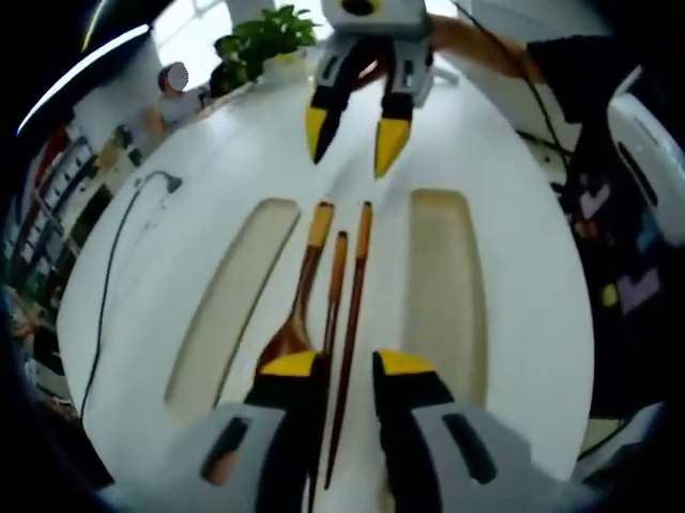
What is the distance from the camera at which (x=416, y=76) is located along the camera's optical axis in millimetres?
122

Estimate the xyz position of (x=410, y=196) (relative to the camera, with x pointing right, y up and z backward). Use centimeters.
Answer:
(5.9, 5.6, -20.7)

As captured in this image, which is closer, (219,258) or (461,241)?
(461,241)

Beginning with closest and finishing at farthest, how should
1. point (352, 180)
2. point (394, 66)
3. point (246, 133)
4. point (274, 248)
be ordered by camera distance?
point (394, 66) < point (274, 248) < point (352, 180) < point (246, 133)

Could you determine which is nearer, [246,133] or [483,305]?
[483,305]

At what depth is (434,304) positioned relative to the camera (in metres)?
0.145

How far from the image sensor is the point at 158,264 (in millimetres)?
208

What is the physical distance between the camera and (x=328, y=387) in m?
0.124

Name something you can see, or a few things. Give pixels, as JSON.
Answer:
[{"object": "leafy potted plant", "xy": [264, 35]}]

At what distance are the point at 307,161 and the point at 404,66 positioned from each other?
17.3cm

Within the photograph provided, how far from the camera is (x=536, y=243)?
15.7 centimetres

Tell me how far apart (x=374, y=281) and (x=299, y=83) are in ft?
2.576

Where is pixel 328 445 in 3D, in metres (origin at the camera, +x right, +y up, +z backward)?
(-0.013, -0.119, -0.101)

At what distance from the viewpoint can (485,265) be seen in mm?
155

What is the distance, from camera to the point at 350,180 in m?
0.232

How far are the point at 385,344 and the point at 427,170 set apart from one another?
0.189 meters

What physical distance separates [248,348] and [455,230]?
0.191m

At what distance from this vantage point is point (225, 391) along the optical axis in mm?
125
